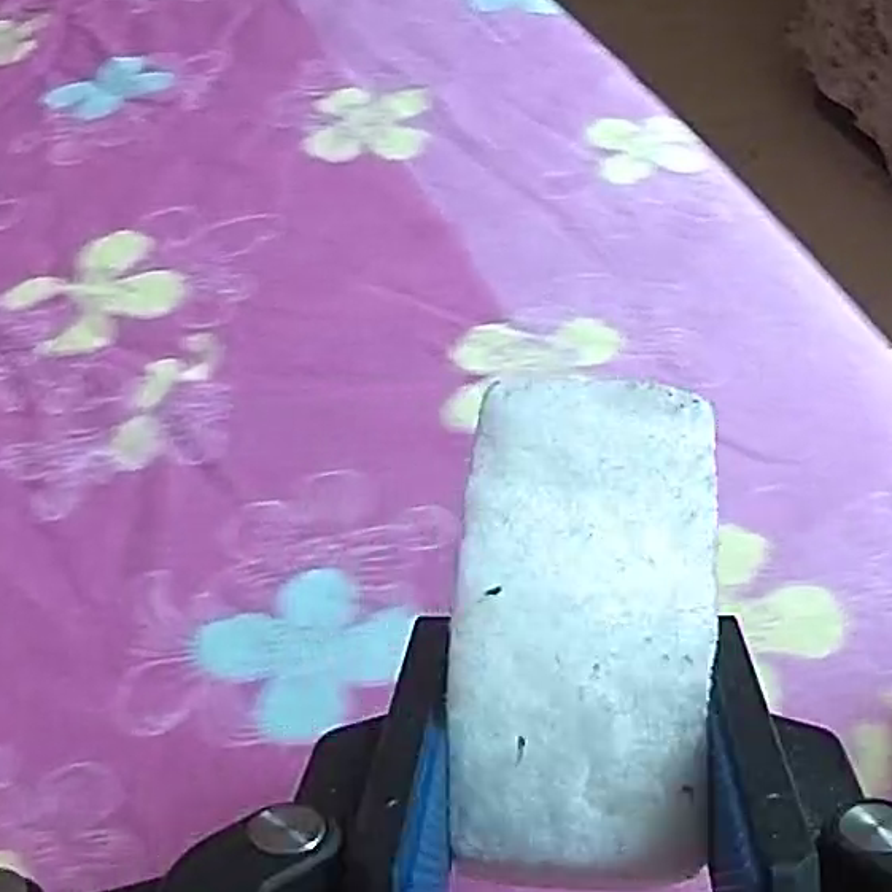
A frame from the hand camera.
Width of the white foam block at pixel (587, 514) please. No need to be exact. 29mm
How far is the white foam block at pixel (587, 514) from me, looking through this camera? No need to be exact. 110mm
